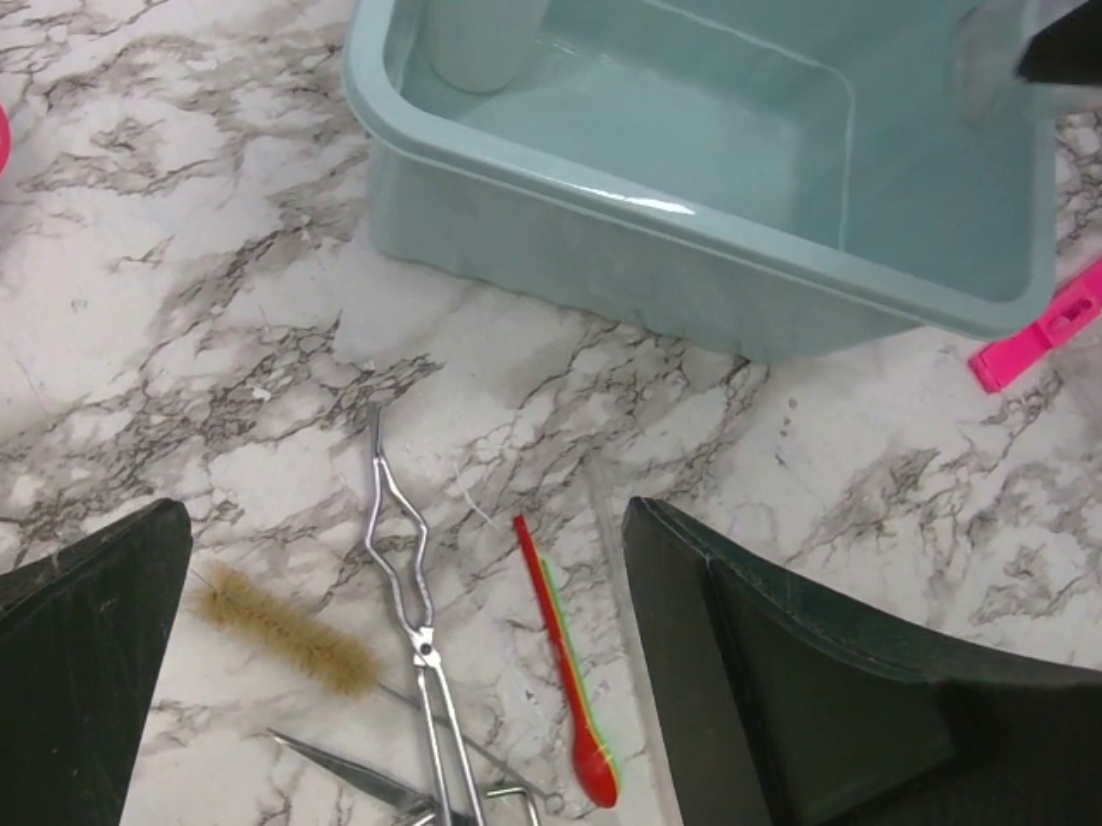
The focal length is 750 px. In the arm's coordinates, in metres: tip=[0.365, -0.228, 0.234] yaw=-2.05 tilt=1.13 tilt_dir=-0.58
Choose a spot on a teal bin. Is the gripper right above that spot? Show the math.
Teal bin: at (720, 179)
Going straight down, the gripper lands at: (326, 572)
Gap right in the picture ~ 0.223 m
Gap up in the picture ~ 0.232 m
Picture right, in the arm's axes = (cos(yaw), sin(yaw)) = (cos(-2.05), sin(-2.05)) = (-0.461, -0.887)
Picture up, in the arm's axes = (-sin(yaw), cos(yaw)) = (0.887, -0.461)
Move = gap right * picture right + gap up * picture up = 0.223 * (-0.461, -0.887) + 0.232 * (0.887, -0.461) = (0.103, -0.305) m
Goal = tip + move = (0.365, -0.228) + (0.103, -0.305) = (0.468, -0.533) m
Length of the move = sqrt(0.103**2 + (-0.305)**2) = 0.322 m
Lined up (within 0.02 m)? 0.322 >= 0.02, so no
